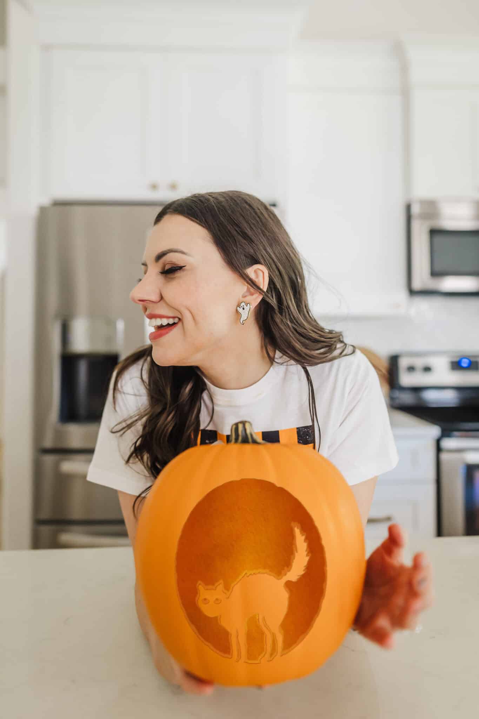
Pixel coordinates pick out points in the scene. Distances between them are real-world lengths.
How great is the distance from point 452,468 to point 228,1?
2.09 m

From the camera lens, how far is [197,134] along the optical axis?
2254mm

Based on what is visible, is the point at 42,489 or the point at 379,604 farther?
the point at 42,489

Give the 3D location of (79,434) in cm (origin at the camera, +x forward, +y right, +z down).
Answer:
(206, -63, 29)

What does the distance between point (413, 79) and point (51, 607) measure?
107 inches

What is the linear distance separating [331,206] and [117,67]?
1.14 m

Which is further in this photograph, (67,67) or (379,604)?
(67,67)

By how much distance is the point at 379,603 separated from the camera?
466 mm

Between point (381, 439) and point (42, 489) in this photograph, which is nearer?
point (381, 439)

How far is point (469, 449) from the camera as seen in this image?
2.10 meters

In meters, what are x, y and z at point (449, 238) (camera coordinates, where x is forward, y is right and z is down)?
(2.55, 1.02, -0.59)

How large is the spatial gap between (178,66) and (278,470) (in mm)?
2242

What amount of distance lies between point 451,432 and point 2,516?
1.83 m

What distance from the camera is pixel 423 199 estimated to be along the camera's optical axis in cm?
254

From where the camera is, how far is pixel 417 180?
2.53 m

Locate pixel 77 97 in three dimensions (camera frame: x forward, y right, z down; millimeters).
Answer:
(2213, -682, -1103)

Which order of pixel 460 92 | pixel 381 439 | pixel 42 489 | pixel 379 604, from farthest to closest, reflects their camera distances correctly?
pixel 460 92
pixel 42 489
pixel 381 439
pixel 379 604

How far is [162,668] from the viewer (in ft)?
1.53

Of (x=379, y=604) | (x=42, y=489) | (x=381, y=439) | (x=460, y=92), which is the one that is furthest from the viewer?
(x=460, y=92)

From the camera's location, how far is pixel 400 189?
2.60 m

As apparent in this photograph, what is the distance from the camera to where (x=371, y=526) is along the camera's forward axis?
78.0 inches

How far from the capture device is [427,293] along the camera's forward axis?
8.45 ft

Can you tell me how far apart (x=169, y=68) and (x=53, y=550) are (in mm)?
2076
